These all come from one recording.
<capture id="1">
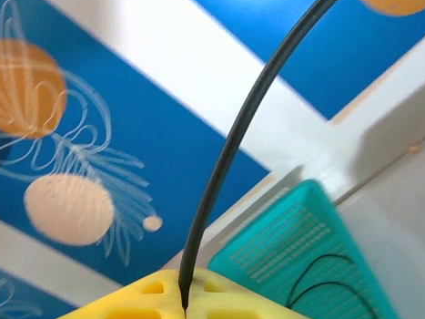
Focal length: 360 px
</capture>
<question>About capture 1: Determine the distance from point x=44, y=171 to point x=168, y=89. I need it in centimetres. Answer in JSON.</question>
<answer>{"answer_cm": 26.9}</answer>
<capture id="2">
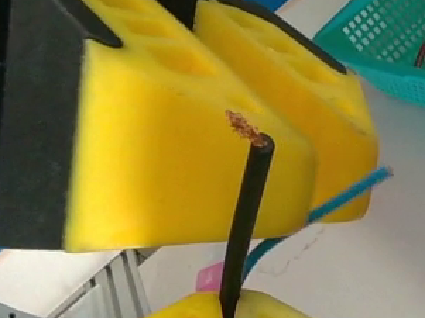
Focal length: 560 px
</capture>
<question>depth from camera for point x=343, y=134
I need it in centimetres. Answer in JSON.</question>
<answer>{"answer_cm": 9.8}</answer>
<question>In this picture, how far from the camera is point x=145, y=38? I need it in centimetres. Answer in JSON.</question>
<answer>{"answer_cm": 9.6}</answer>
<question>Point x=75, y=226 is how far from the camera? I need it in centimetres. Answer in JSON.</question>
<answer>{"answer_cm": 8.9}</answer>
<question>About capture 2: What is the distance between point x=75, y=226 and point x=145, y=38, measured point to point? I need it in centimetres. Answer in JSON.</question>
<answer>{"answer_cm": 3.4}</answer>
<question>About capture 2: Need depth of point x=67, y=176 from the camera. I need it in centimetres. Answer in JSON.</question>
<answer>{"answer_cm": 9.0}</answer>
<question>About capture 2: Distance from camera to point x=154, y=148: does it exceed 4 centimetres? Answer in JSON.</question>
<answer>{"answer": true}</answer>
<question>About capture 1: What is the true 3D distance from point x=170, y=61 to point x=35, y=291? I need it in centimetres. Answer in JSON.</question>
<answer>{"answer_cm": 60.4}</answer>
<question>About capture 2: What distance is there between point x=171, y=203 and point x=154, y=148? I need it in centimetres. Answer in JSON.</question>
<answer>{"answer_cm": 0.9}</answer>
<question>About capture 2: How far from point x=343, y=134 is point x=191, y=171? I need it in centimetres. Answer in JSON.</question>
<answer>{"answer_cm": 3.1}</answer>
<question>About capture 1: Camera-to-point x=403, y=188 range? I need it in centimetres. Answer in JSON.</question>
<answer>{"answer_cm": 58.2}</answer>
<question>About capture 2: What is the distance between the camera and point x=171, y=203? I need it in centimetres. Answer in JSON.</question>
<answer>{"answer_cm": 8.4}</answer>
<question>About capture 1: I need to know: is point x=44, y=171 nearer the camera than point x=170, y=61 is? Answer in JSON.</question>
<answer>{"answer": false}</answer>
